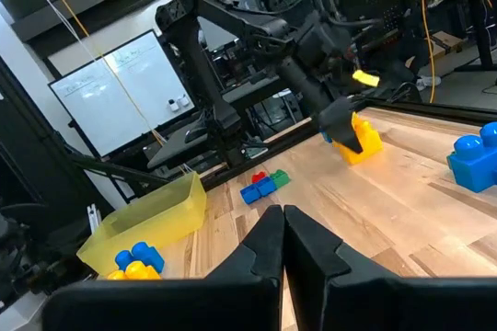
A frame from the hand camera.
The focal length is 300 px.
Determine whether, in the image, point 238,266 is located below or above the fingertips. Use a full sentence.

Point 238,266 appears below the fingertips in the image.

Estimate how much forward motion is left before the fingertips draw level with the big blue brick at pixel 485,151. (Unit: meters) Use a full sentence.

Ignoring sideways offset, the big blue brick at pixel 485,151 is ahead of the fingertips along the gripper's pointing direction by 0.209 m.

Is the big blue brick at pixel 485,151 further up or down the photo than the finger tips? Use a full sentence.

In the photo, the big blue brick at pixel 485,151 appears further up.

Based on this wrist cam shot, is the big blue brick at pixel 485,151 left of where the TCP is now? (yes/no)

No.

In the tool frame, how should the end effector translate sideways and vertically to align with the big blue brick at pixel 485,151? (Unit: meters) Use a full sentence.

To line the gripper up with the big blue brick at pixel 485,151 in its own frame, it should move 0.235 m to the right and 0.040 m down.

